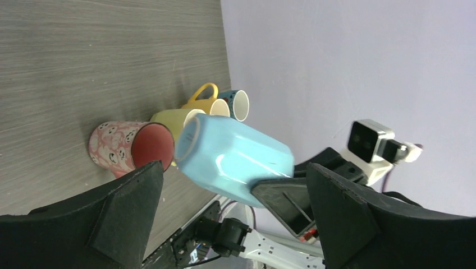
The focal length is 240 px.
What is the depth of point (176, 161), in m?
0.233
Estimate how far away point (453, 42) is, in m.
0.518
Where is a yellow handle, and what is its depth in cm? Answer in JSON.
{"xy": [209, 84], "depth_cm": 55.8}
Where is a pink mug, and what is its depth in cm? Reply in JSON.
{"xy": [129, 144], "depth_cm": 34.6}
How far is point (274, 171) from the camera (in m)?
0.242
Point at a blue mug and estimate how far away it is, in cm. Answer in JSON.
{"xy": [228, 157], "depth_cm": 22.0}
